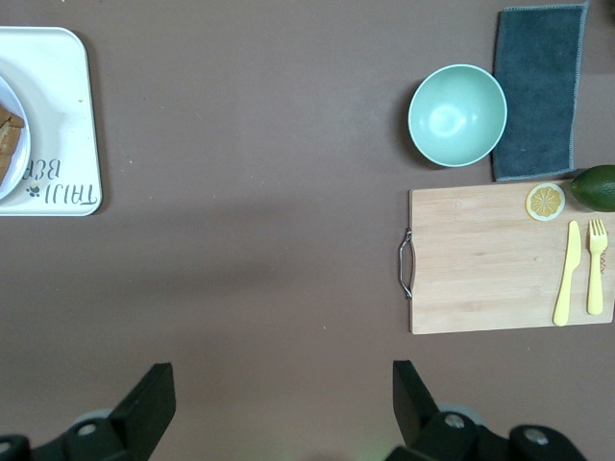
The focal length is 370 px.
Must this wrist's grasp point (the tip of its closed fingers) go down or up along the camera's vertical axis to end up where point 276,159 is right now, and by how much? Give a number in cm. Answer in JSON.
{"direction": "up", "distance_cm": 16.7}

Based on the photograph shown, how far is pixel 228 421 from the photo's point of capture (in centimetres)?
64.4

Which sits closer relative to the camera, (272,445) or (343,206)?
(343,206)

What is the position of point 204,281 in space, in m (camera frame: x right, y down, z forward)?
(-0.168, 0.080, 0.593)

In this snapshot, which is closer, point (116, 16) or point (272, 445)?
point (116, 16)

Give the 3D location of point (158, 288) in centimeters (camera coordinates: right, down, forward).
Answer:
(-24.4, 9.1, 59.6)

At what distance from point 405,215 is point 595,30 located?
14.45 inches

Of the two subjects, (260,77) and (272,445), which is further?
(272,445)

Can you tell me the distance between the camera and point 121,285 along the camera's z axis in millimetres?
595

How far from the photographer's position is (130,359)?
62.1 cm

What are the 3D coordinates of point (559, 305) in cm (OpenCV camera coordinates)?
(39.9, 11.8, 58.8)

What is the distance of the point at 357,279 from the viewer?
59.2 centimetres

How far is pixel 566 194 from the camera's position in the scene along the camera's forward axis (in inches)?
21.81

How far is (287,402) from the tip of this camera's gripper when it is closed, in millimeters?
528

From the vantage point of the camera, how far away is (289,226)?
0.575 m

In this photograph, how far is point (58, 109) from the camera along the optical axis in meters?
0.542

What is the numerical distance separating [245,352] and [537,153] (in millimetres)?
554

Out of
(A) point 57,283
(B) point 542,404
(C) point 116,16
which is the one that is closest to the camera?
(C) point 116,16

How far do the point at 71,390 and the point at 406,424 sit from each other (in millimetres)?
703

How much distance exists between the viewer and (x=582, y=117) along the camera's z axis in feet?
1.785

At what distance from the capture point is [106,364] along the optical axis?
24.51 inches

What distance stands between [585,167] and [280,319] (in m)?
0.527

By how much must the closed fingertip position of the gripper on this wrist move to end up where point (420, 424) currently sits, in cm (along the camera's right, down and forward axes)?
(4.5, 0.0, -5.0)

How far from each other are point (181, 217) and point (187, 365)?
0.828ft

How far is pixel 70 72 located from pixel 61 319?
1.270 feet

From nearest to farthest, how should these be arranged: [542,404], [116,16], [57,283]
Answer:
[116,16] < [57,283] < [542,404]

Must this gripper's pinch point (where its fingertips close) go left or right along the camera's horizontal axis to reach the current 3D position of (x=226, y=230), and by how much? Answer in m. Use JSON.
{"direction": "left", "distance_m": 0.118}
